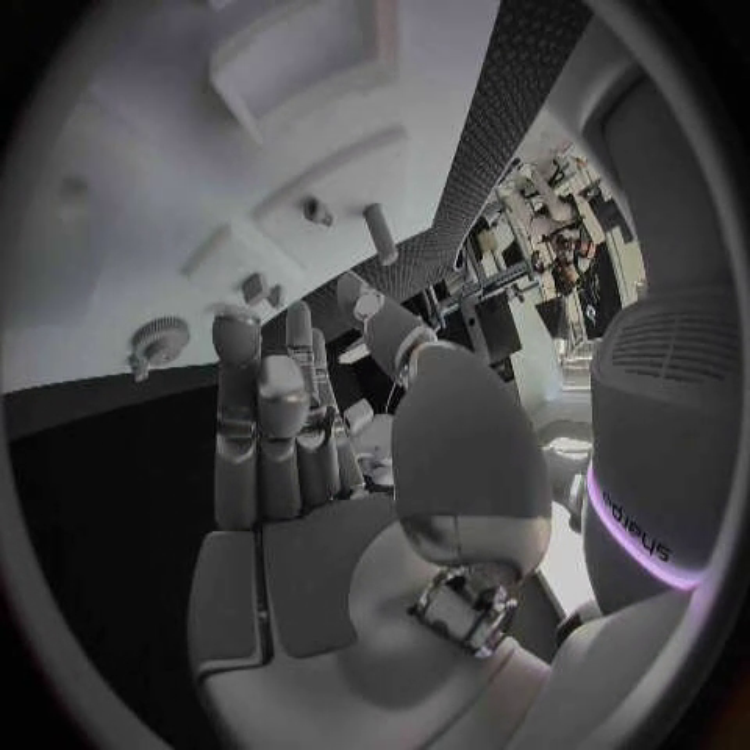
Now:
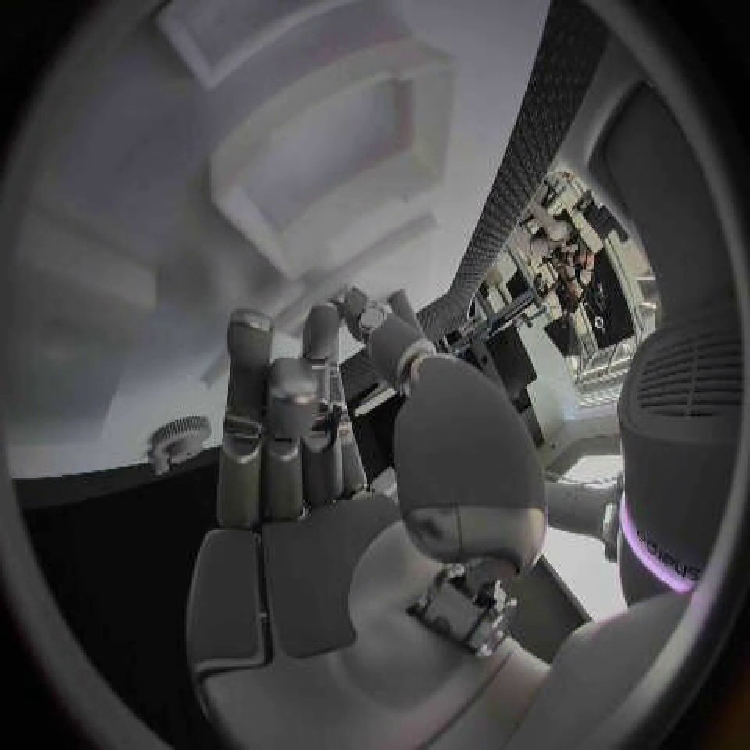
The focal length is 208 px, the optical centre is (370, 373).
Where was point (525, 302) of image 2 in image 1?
[518, 272]
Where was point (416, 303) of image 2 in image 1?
[396, 231]
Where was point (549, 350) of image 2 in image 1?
[537, 328]
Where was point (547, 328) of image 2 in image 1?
[538, 307]
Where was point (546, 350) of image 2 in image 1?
[534, 327]
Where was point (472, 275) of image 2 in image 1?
[458, 217]
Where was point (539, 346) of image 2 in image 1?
[528, 320]
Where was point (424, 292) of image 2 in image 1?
[402, 215]
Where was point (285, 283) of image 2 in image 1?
[263, 173]
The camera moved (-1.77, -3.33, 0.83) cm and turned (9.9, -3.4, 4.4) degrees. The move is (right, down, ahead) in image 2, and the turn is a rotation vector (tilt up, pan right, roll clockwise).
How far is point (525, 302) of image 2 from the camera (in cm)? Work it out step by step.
Match in image 1: (518, 272)
Lens distortion: too large to triangulate
Depth: about 93.1 cm
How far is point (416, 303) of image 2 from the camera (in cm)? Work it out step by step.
Match in image 1: (396, 231)
Lens distortion: too large to triangulate
Depth: about 23.6 cm
